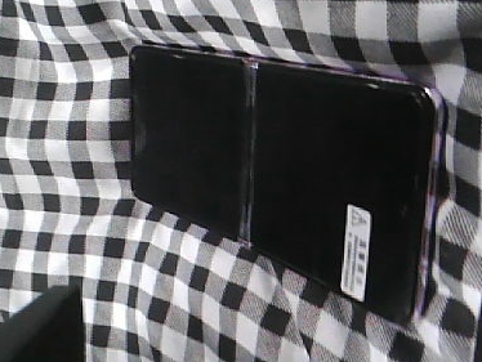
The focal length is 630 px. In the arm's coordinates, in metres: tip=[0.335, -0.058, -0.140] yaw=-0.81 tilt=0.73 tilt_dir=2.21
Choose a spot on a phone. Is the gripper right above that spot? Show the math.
Phone: at (282, 179)
Where the gripper would land: (470, 225)
Offset right in the image ≈ -0.074 m
Offset up in the image ≈ -0.004 m
Image right, in the arm's axes = (cos(yaw), sin(yaw)) = (cos(-0.81), sin(-0.81)) = (0.689, -0.724)
Image up, in the arm's axes = (-sin(yaw), cos(yaw)) = (0.724, 0.689)
Move = offset right × image right + offset up × image up = -0.074 × (0.689, -0.724) + (-0.004) × (0.724, 0.689) = (-0.054, 0.051) m
New position = tip + move = (0.335, -0.058) + (-0.054, 0.051) = (0.281, -0.007) m
Distance to move = √((-0.054)² + 0.051²) = 0.074 m
Lined up (within 0.02 m)? 0.074 ≥ 0.02, so no
